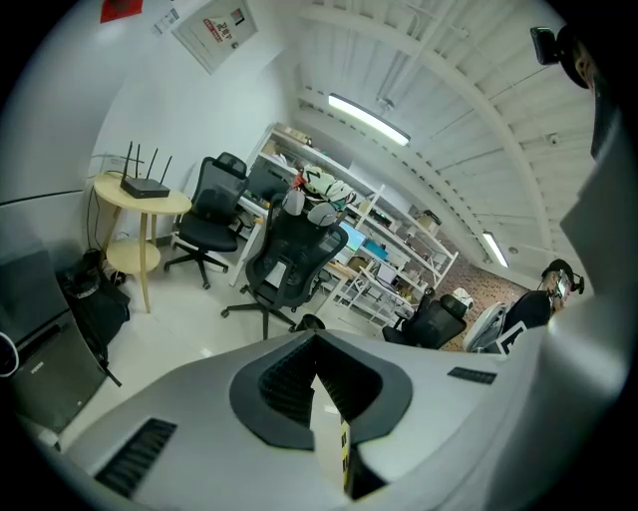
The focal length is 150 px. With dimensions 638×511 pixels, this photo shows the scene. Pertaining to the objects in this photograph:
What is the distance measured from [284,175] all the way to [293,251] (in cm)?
235.6

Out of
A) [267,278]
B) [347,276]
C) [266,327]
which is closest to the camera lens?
[267,278]

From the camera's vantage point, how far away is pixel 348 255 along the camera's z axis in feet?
5.361

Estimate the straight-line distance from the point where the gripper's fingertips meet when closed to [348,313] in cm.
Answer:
243.1

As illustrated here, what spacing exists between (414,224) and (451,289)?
2.976m

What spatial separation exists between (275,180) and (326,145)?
5.753ft

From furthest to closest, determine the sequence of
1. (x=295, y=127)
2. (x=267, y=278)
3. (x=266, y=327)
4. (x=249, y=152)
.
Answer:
(x=295, y=127) > (x=249, y=152) > (x=266, y=327) > (x=267, y=278)

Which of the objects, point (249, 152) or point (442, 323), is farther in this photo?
point (249, 152)

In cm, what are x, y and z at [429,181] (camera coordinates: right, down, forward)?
(236.1, -150.6, 255.5)

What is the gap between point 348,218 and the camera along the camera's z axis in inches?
94.82

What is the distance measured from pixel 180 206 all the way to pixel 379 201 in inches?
104.48

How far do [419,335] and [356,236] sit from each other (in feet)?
4.854

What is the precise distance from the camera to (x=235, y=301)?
4.155 feet

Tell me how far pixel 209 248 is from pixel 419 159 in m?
3.457

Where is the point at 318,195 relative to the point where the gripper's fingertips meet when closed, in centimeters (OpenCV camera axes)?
(0.0, -34.5, 62.1)

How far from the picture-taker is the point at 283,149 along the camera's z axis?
240.9 cm

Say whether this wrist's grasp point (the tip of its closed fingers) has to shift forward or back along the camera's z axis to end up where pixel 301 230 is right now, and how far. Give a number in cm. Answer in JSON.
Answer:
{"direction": "forward", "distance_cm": 81.0}

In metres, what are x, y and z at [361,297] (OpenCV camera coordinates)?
(0.871, 0.889, 2.810)

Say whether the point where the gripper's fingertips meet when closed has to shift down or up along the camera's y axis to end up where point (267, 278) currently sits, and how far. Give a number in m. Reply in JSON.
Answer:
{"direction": "down", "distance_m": 0.120}

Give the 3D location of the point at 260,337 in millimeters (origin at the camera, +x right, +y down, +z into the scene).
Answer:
(-460, 699, 1093)

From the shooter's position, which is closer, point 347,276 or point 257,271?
point 257,271

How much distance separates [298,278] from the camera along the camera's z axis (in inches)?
40.28

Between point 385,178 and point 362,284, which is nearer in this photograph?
point 362,284

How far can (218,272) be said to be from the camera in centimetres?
144.4

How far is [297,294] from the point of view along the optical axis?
1002mm

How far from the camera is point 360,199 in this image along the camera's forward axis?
8.960 ft

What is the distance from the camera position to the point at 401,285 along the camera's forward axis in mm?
2718
